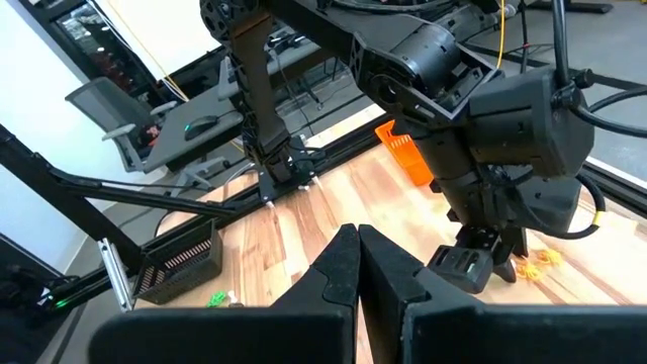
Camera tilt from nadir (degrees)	57 degrees
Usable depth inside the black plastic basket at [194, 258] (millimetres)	39 mm
